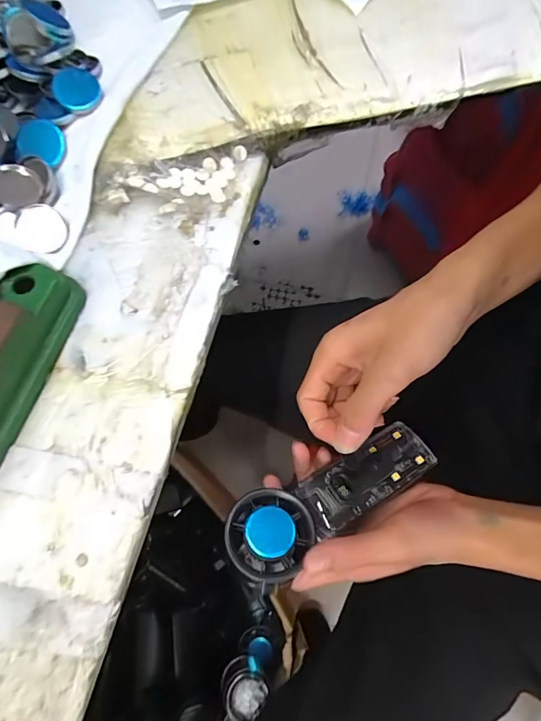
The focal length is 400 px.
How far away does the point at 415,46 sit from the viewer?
0.35 m

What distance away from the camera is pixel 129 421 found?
232mm

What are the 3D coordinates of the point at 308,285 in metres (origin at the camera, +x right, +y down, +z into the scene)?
(0.108, -0.208, 1.154)

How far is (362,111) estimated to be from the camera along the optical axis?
0.32 m

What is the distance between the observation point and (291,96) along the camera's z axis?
0.31 meters

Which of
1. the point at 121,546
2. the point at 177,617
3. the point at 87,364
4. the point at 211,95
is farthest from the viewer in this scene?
the point at 177,617

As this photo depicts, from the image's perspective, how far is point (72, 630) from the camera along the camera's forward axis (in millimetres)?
188

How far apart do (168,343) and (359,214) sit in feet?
3.68

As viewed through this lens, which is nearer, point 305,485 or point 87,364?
point 87,364

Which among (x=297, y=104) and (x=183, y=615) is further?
(x=183, y=615)

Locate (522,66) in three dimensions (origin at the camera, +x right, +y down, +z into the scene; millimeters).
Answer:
(210, -244, 349)

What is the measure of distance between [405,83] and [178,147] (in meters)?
0.19

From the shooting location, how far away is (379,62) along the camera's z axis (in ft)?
1.09

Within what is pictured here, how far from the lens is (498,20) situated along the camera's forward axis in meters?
0.37

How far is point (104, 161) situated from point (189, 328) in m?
0.13

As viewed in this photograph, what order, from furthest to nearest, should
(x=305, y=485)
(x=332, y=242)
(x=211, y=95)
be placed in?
(x=332, y=242) > (x=211, y=95) > (x=305, y=485)

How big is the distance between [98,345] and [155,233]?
0.09 metres

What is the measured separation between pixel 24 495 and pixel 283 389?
1.160ft

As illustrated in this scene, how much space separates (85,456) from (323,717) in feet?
1.18

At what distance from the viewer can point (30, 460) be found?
22.1 cm

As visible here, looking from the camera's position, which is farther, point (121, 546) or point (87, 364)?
point (87, 364)

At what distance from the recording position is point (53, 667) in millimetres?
181

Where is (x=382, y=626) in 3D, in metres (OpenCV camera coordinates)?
(0.114, 0.272, 0.388)
